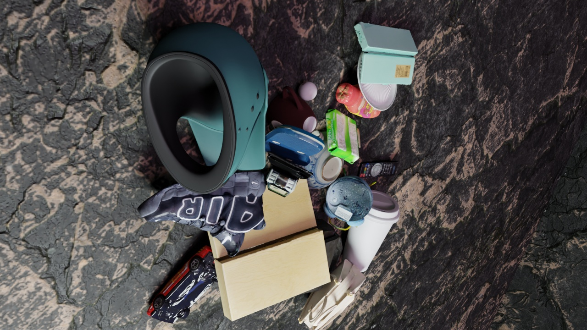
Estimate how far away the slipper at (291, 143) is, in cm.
79.4
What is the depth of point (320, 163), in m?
0.978
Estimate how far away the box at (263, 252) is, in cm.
90.7
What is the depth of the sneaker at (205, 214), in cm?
78.3
